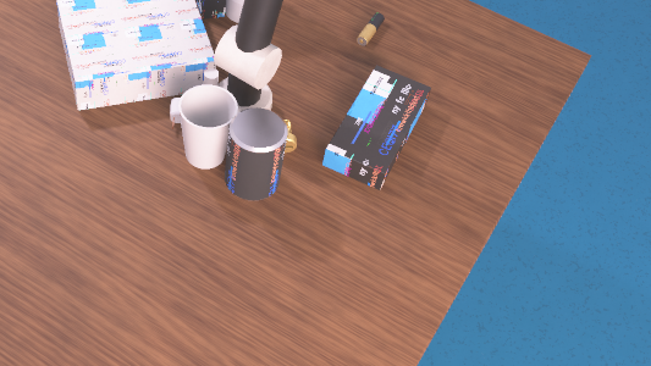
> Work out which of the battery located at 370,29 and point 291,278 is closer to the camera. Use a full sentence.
Comparing the battery located at 370,29 and point 291,278, the smaller distance from the camera belongs to point 291,278.
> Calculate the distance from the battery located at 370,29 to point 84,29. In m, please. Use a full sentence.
The actual distance between the battery located at 370,29 and point 84,29 is close to 0.44 metres.
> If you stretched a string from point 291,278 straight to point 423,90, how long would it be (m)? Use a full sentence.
The 3D distance between point 291,278 and point 423,90 comes to 0.36 metres.
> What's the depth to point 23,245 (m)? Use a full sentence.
Along the camera's viewing axis, point 23,245 is 1.13 metres out.
